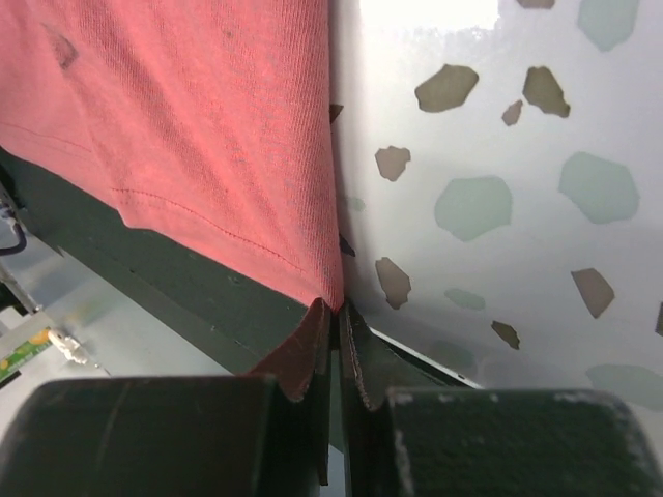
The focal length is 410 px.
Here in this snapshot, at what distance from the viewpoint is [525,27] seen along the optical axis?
6.8cm

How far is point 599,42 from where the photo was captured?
63mm

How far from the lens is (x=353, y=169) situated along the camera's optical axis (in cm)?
10.9

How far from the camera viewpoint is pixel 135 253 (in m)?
0.25

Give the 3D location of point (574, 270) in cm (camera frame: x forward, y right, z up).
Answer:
(8.9, 5.1, -0.3)

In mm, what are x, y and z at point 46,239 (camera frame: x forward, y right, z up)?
(375, -274, 14)

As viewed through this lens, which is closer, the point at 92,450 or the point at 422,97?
the point at 92,450

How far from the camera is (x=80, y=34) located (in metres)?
0.14

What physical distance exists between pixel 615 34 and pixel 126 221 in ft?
0.65

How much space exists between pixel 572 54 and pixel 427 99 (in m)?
0.03

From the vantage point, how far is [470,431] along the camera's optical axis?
0.102ft

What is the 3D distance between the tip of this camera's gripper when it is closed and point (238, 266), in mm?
49

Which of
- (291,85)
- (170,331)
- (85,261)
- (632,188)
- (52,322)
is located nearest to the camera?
(632,188)

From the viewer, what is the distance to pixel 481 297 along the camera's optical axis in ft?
0.36

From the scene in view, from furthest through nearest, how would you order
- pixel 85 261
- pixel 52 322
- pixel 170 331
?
pixel 52 322 → pixel 85 261 → pixel 170 331

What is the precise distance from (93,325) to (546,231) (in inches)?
21.44

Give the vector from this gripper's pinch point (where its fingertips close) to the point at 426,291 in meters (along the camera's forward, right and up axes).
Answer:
(-0.029, 0.027, 0.007)

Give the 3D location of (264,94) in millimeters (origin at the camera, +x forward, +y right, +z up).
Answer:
(107, -20, 42)

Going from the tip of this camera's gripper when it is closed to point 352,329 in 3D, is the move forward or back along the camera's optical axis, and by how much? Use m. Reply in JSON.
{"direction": "back", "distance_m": 0.043}

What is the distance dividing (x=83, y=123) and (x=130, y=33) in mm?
73

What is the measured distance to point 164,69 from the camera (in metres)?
0.13

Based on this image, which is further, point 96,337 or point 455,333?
point 96,337

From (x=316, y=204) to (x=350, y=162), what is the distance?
0.057ft

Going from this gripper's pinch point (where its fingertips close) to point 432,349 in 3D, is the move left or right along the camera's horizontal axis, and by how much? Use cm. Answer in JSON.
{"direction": "right", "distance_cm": 3.2}

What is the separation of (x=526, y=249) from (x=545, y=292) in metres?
0.01

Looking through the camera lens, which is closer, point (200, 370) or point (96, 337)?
point (200, 370)

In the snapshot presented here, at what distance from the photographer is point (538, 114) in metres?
0.07
